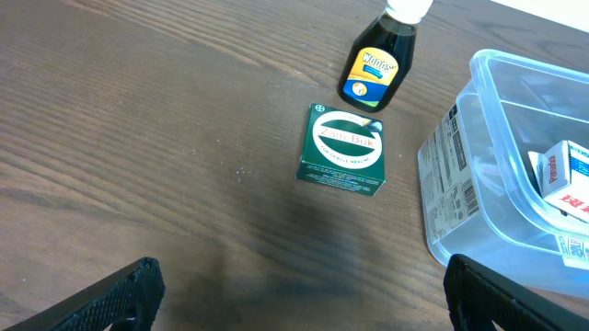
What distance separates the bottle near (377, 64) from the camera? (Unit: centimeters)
25.0
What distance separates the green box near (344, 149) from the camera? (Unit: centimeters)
22.7
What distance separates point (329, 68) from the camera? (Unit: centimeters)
31.5
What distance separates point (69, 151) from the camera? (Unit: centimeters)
21.2
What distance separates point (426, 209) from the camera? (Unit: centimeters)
23.0
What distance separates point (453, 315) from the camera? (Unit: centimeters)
8.1
